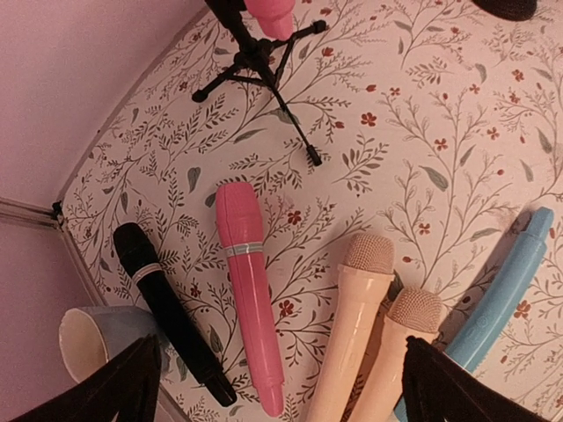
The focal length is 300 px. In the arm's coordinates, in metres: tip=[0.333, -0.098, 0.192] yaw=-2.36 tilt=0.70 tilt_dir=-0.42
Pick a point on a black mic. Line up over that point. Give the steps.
Black mic: pixel (135, 251)
Where the gripper would land: (335, 304)
Offset right in the image: about -0.217 m
Offset up in the image: about 0.046 m
Image right, in the arm's axes = (cos(yaw), sin(yaw)) = (cos(-2.36), sin(-2.36)) = (-0.710, -0.704)
Image up, in the arm's axes = (-sin(yaw), cos(yaw)) = (0.704, -0.710)
Move = offset right * image right + offset up * image up = -0.217 * (-0.710, -0.704) + 0.046 * (0.704, -0.710) = (0.186, 0.120) m
New position = tip + move = (0.333, -0.098) + (0.186, 0.120) = (0.519, 0.022) m
Length of the move = sqrt(0.186^2 + 0.120^2) = 0.221 m
Lined up already (within 0.02 m)? 0.221 >= 0.02, so no
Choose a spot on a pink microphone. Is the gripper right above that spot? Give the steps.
Pink microphone: pixel (239, 217)
Where the gripper would land: (335, 304)
Offset right in the image: about -0.084 m
Offset up in the image: about 0.077 m
Image right, in the arm's axes = (cos(yaw), sin(yaw)) = (cos(-2.36), sin(-2.36)) = (-0.710, -0.704)
Image up, in the arm's axes = (-sin(yaw), cos(yaw)) = (0.704, -0.710)
Move = offset right * image right + offset up * image up = -0.084 * (-0.710, -0.704) + 0.077 * (0.704, -0.710) = (0.114, 0.004) m
New position = tip + move = (0.333, -0.098) + (0.114, 0.004) = (0.447, -0.094) m
Length of the move = sqrt(0.114^2 + 0.004^2) = 0.114 m
Lined up (within 0.02 m)? 0.114 >= 0.02, so no
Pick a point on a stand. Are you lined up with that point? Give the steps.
Stand: pixel (252, 56)
Where the gripper would land: (335, 304)
Offset right in the image: about -0.061 m
Offset up in the image: about 0.225 m
Image right, in the arm's axes = (cos(yaw), sin(yaw)) = (cos(-2.36), sin(-2.36)) = (-0.710, -0.704)
Image up, in the arm's axes = (-sin(yaw), cos(yaw)) = (0.704, -0.710)
Move = offset right * image right + offset up * image up = -0.061 * (-0.710, -0.704) + 0.225 * (0.704, -0.710) = (0.202, -0.117) m
New position = tip + move = (0.333, -0.098) + (0.202, -0.117) = (0.535, -0.215) m
Length of the move = sqrt(0.202^2 + (-0.117)^2) = 0.233 m
Lined up (within 0.02 m)? 0.233 >= 0.02, so no
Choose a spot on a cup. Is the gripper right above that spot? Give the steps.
Cup: pixel (84, 338)
Where the gripper would land: (335, 304)
Offset right in the image: about -0.247 m
Offset up in the image: about -0.053 m
Image right, in the arm's axes = (cos(yaw), sin(yaw)) = (cos(-2.36), sin(-2.36)) = (-0.710, -0.704)
Image up, in the arm's axes = (-sin(yaw), cos(yaw)) = (0.704, -0.710)
Move = offset right * image right + offset up * image up = -0.247 * (-0.710, -0.704) + (-0.053) * (0.704, -0.710) = (0.138, 0.212) m
New position = tip + move = (0.333, -0.098) + (0.138, 0.212) = (0.471, 0.114) m
Length of the move = sqrt(0.138^2 + 0.212^2) = 0.253 m
Lined up (within 0.02 m)? 0.253 >= 0.02, so no
